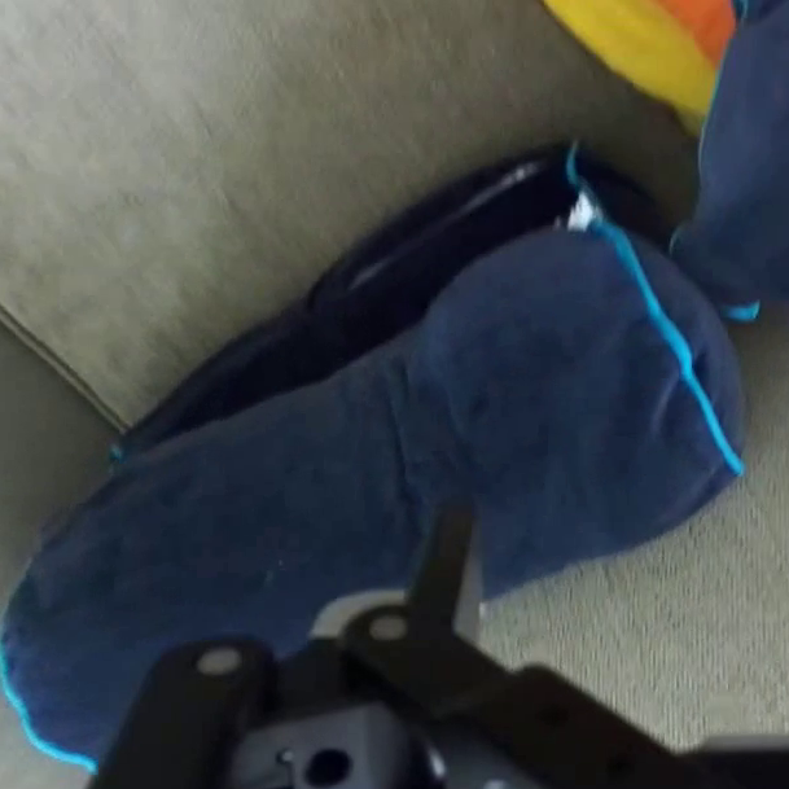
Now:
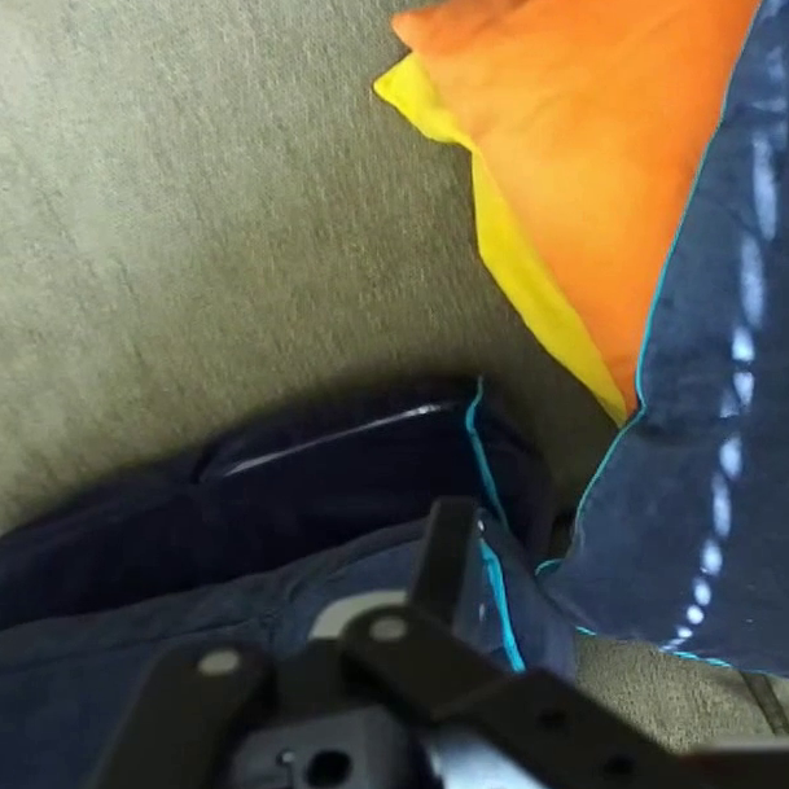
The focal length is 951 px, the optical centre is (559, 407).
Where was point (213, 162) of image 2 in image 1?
out of view
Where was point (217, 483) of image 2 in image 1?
[333, 307]
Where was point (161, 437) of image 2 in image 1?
[273, 287]
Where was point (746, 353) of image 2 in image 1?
out of view
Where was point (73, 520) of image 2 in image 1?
[203, 375]
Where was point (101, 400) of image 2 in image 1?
[208, 259]
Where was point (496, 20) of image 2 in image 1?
out of view
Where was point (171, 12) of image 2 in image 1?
out of view
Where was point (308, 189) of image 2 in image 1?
out of view
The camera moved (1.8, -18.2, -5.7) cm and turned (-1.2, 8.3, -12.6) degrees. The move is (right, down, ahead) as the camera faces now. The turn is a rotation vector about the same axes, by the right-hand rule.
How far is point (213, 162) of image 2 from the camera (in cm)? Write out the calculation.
Same point in image 1: out of view, so can't triangulate
Estimated depth ≈ 65.1 cm
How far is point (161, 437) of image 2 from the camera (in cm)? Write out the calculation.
Same point in image 1: (273, 287)
Lens distortion: small
Without the rotation = (273, 287) rotated by (1.2, -8.3, 12.6) degrees = (153, 181)
Parallax in y = 181 − 437 = -256 px
Pixels from centre = 181 − 407 = -226 px
Depth = (focal length × move down − pixels from centre × move ahead) / parallax = (951 × (-18.2) − (-226) × (-5.7)) / (-256) = (-17308.2 − 1288.2) / (-256) = -18596.4 / (-256) = 72.6 cm
